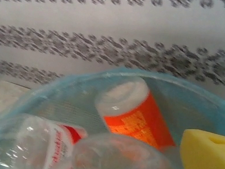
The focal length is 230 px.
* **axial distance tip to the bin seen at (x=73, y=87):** 6.1 in
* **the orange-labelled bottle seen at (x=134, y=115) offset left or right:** right 1.9 in
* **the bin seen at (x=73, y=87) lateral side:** left
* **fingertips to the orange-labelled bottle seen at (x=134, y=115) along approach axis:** 4.1 in
